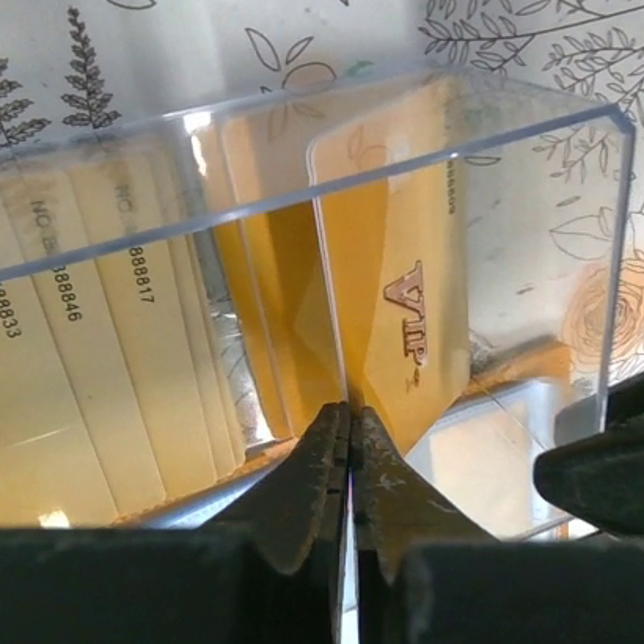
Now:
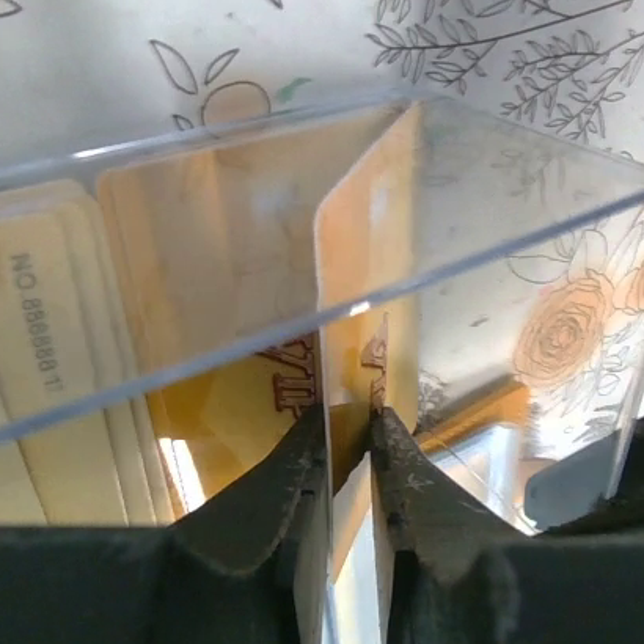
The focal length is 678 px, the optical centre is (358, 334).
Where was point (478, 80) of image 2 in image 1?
[518, 69]
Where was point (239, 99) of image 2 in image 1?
[313, 77]
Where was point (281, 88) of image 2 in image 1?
[347, 69]
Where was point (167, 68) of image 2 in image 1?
[258, 50]
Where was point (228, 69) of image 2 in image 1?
[305, 52]
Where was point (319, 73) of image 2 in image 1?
[378, 57]
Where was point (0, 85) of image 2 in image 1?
[137, 59]
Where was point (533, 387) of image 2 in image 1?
[582, 362]
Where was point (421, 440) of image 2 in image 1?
[469, 394]
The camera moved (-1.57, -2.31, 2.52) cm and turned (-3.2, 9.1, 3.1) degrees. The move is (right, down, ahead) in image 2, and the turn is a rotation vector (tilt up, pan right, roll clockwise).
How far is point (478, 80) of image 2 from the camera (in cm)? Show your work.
Match in image 1: (518, 69)
Lens distortion: small
Corrected for the turn = (518, 69) rotated by (3.2, -9.1, -3.1) degrees = (395, 26)
Shift in x = 395 - 478 = -83 px
Pixels from centre = 395 - 358 = 37 px
Depth = (focal length * move right - pixels from centre * move ahead) / shift = (678 * (-1.57) - 37 * 2.52) / (-83) = (-1064.46 - 93.24) / (-83) = -1157.7 / (-83) = 13.9 cm
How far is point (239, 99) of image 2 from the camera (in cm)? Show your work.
Match in image 1: (313, 77)
Lens distortion: small
Corrected for the turn = (313, 77) rotated by (3.2, -9.1, -3.1) degrees = (185, 31)
Shift in y = 31 - 99 = -68 px
Pixels from centre = 31 - 334 = -303 px
Depth = (focal length * move down - pixels from centre * move ahead) / shift = (678 * (-2.31) - (-303) * 2.52) / (-68) = (-1566.18 - (-763.56)) / (-68) = -802.62 / (-68) = 11.8 cm
